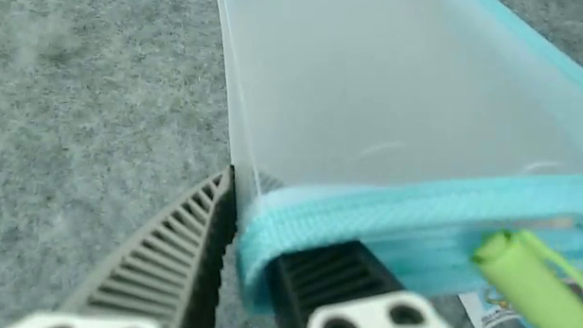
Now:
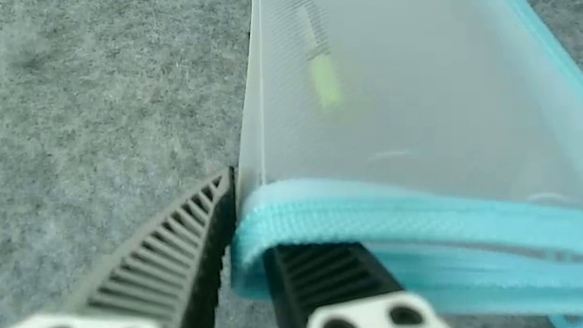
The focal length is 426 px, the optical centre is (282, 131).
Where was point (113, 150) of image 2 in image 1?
[128, 153]
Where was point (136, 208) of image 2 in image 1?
[144, 212]
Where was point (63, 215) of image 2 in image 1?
[73, 210]
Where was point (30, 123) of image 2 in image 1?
[50, 115]
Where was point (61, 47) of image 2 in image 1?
[89, 45]
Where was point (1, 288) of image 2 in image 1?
[2, 275]
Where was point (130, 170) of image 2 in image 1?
[142, 174]
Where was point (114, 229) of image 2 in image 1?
[121, 230]
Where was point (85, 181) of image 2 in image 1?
[98, 180]
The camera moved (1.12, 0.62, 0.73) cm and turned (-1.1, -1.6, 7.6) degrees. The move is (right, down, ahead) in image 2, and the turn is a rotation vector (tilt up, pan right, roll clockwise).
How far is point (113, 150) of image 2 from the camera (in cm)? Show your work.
In image 1: (128, 153)
Lens distortion: small
With the camera's turn undone = (128, 153) rotated by (1.1, 1.6, -7.6) degrees = (145, 164)
Disparity in x = 145 − 113 = 32 px
Pixels from centre = 145 − 282 = -137 px
Depth = (focal length × move right − pixels from centre × move ahead) ÷ disparity = (426 × 1.12 − (-137) × 0.73) ÷ 32 = (477.12 − (-100.01)) ÷ 32 = 577.13 ÷ 32 = 18.0 cm
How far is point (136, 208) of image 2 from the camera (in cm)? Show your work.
In image 1: (144, 212)
Lens distortion: small
With the camera's turn undone = (144, 212) rotated by (1.1, 1.6, -7.6) degrees = (169, 219)
Disparity in x = 169 − 136 = 33 px
Pixels from centre = 169 − 282 = -113 px
Depth = (focal length × move right − pixels from centre × move ahead) ÷ disparity = (426 × 1.12 − (-113) × 0.73) ÷ 33 = (477.12 − (-82.49)) ÷ 33 = 559.61 ÷ 33 = 17.0 cm
